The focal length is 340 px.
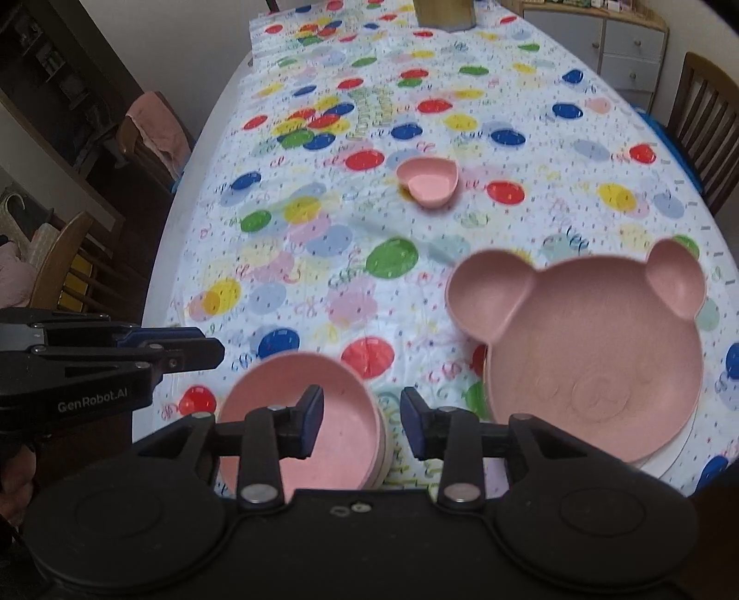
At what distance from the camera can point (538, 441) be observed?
0.256 ft

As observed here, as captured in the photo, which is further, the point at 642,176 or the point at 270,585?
the point at 642,176

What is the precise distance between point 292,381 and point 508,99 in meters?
0.484

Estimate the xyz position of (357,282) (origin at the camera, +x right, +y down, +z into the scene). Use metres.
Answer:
(-0.005, -0.031, 0.338)

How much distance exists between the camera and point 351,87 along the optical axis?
20.03 inches

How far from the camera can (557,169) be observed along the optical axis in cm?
33.6

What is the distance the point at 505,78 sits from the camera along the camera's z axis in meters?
0.431

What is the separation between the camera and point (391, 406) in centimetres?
27.9

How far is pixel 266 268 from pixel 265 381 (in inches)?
7.12

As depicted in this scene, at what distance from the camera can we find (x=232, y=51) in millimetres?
860

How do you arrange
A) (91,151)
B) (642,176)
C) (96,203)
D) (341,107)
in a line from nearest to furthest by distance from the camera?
(642,176), (341,107), (96,203), (91,151)

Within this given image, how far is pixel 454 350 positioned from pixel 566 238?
0.169m

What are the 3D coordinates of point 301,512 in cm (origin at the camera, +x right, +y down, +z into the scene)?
(-1.1, 3.5, 5.2)

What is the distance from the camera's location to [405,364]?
29.1cm

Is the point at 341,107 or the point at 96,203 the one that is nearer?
the point at 341,107

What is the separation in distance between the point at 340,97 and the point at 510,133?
292 mm

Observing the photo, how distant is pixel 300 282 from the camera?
356mm

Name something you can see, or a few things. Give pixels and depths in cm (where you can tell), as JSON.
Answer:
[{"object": "white plate", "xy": [657, 463]}, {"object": "pink bear-face plate", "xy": [599, 351], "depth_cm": 22.6}, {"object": "small pink heart-shaped bowl", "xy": [430, 183], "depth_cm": 36.5}, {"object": "round pink bowl", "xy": [338, 429], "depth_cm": 24.0}]
